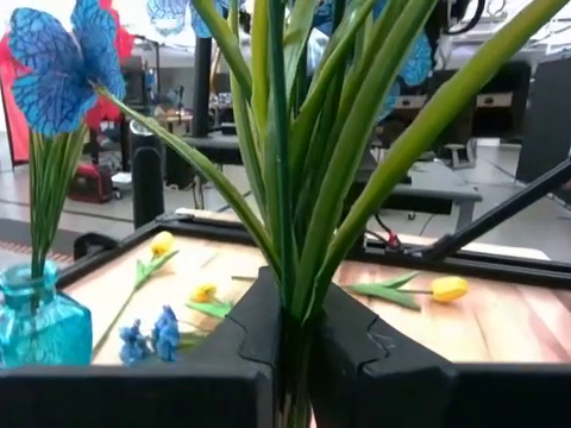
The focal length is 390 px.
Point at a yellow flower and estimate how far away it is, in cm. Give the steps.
Position in the image: (449, 285)
Edges: (432, 290), (466, 290)
Apparent span = 466 − 432 = 34 px
Physical span ≈ 4.4 cm
Distance from the camera = focal length × physical span / apparent span = 390 × 4.4 / 34 = 50.5 cm
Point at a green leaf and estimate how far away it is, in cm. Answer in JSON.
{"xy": [372, 290], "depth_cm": 54.5}
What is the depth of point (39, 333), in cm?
28.6
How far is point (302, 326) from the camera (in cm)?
8.5
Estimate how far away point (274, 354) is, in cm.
6.2
